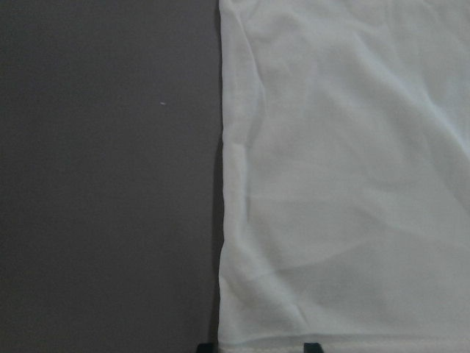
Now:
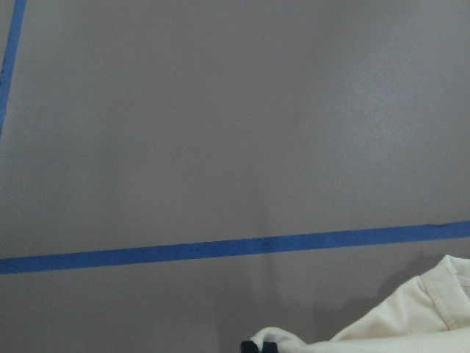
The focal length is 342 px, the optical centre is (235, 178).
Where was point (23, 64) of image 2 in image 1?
out of view
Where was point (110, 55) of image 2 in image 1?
out of view
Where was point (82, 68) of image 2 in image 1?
out of view
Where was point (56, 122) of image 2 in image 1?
out of view
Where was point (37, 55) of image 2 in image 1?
out of view
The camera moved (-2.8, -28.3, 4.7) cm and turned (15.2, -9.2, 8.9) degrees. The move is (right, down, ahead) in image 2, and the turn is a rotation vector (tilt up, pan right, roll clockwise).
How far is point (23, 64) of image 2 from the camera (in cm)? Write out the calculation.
In image 1: out of view, so can't triangulate
Depth by eye ≈ 28.0 cm
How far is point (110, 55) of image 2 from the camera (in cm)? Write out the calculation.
In image 1: out of view, so can't triangulate
Depth by eye ≈ 27.7 cm
